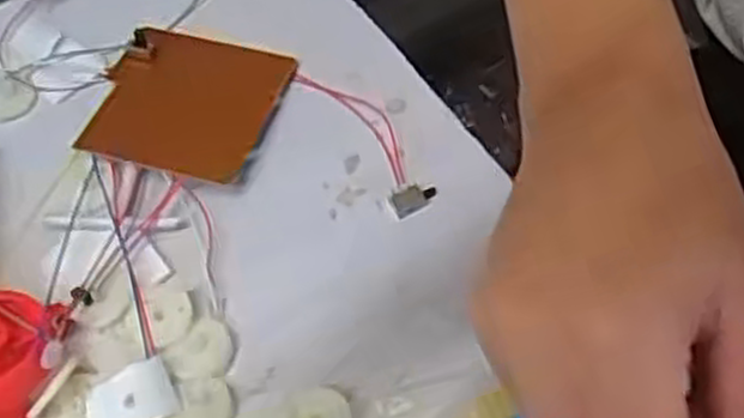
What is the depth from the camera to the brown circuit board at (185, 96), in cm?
39.2
